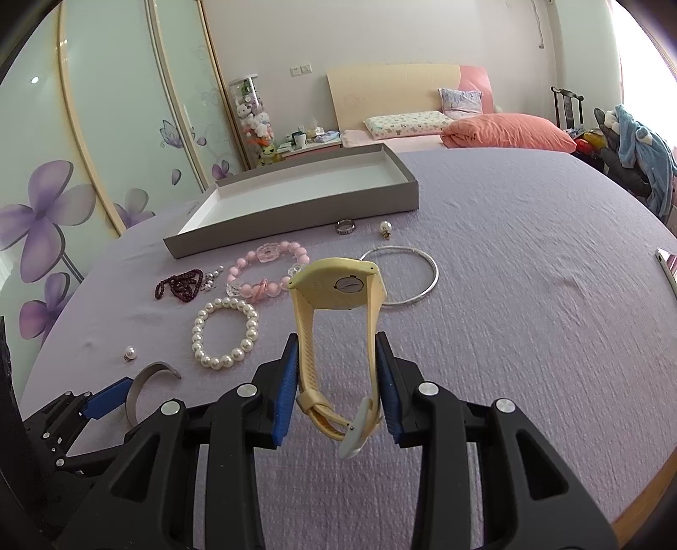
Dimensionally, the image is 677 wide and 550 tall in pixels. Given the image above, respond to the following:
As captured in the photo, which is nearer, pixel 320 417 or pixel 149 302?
pixel 320 417

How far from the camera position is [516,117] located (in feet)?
3.23

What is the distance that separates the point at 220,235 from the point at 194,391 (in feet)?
0.64

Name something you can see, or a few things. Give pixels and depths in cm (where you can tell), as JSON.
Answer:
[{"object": "yellow watch", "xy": [338, 296], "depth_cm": 13.2}, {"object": "phone", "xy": [668, 268]}, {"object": "thin silver bangle", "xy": [402, 275]}, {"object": "small pearl earring", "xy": [385, 228], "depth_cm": 25.1}, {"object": "ring", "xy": [345, 227]}]

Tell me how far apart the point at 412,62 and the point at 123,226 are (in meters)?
2.39

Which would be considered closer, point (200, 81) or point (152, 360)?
point (152, 360)

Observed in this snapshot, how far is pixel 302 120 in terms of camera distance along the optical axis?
198.5 centimetres

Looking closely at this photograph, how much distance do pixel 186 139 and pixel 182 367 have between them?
159.1 cm

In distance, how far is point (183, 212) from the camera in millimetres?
470

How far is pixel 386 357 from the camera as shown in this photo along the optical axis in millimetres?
92

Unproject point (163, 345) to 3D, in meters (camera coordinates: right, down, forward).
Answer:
(-0.160, 0.066, 0.196)

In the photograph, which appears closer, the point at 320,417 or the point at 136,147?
the point at 320,417

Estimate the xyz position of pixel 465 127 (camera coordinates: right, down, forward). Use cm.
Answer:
(65.8, -75.5, 107.0)

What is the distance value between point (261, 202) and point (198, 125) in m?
1.55

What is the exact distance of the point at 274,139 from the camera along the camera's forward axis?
2.04m

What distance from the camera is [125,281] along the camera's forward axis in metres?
0.31

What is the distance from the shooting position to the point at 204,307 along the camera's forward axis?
216 mm

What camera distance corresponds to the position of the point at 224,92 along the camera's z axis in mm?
1696
